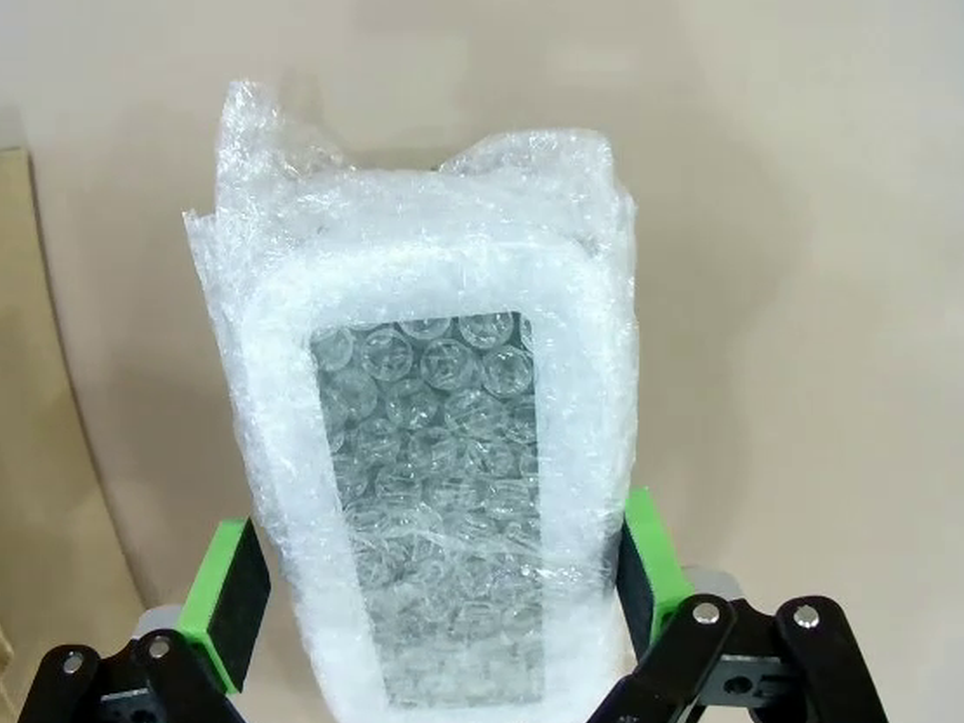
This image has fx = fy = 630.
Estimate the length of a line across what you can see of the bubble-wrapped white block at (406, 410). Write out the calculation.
True size ≈ 7.6 cm
Edges: (237, 410), (634, 410)
Size in the image = 634 − 237 = 397 px
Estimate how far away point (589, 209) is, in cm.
11.0
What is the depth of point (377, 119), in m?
0.152
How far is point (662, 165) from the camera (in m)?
0.148
